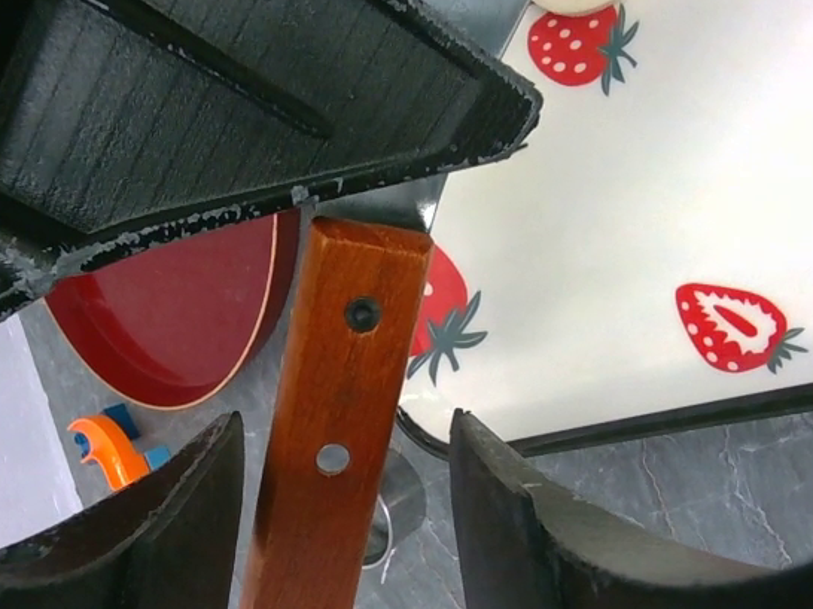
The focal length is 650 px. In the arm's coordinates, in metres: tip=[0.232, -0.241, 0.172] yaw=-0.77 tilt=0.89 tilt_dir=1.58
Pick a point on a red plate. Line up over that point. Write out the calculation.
Red plate: at (169, 317)
Going straight down, the gripper lands at: (604, 307)
Offset right in the picture ≈ -0.297 m
Offset up in the picture ≈ -0.051 m
Picture right, in the arm's axes = (cos(yaw), sin(yaw)) = (cos(-0.77), sin(-0.77)) = (0.718, -0.696)
Picture up, in the arm's axes = (-sin(yaw), cos(yaw)) = (0.696, 0.718)
Move = offset right · picture right + offset up · picture up = -0.297 · (0.718, -0.696) + (-0.051) · (0.696, 0.718) = (-0.249, 0.170) m
New position = tip + move = (0.232, -0.241) + (-0.249, 0.170) = (-0.017, -0.071) m
Length of the move = √((-0.249)² + 0.170²) = 0.301 m
Lined up already (within 0.02 m)? 0.301 ≥ 0.02, so no
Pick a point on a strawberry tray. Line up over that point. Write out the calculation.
Strawberry tray: at (725, 277)
Going straight down, the gripper lands at: (604, 307)
Offset right in the picture ≈ 0.042 m
Offset up in the picture ≈ 0.017 m
Picture right, in the arm's axes = (cos(yaw), sin(yaw)) = (cos(-0.77), sin(-0.77)) = (0.718, -0.696)
Picture up, in the arm's axes = (-sin(yaw), cos(yaw)) = (0.696, 0.718)
Move = offset right · picture right + offset up · picture up = 0.042 · (0.718, -0.696) + 0.017 · (0.696, 0.718) = (0.042, -0.017) m
New position = tip + move = (0.232, -0.241) + (0.042, -0.017) = (0.274, -0.258) m
Length of the move = √(0.042² + (-0.017)²) = 0.045 m
Lined up already (within 0.02 m)? 0.045 ≥ 0.02, so no
